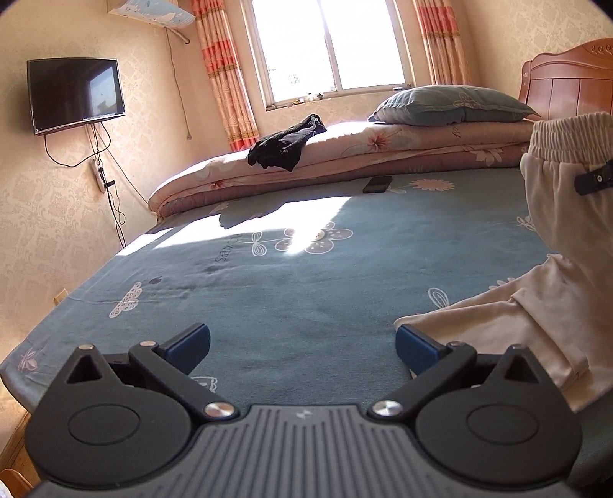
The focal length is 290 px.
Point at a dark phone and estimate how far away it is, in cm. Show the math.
Location: (377, 184)
Endpoints: (365, 185), (390, 183)
Span in pixels = sqrt((390 - 365)^2 + (185 - 183)^2) = 25 px
Physical span: about 8.4 cm
Depth = focal length * physical span / span in pixels = 290 * 8.4 / 25 = 97.4 cm
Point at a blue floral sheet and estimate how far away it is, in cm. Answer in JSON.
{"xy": [307, 291], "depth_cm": 46.7}
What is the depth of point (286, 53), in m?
2.17
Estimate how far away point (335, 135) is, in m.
1.02
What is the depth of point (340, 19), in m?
1.92
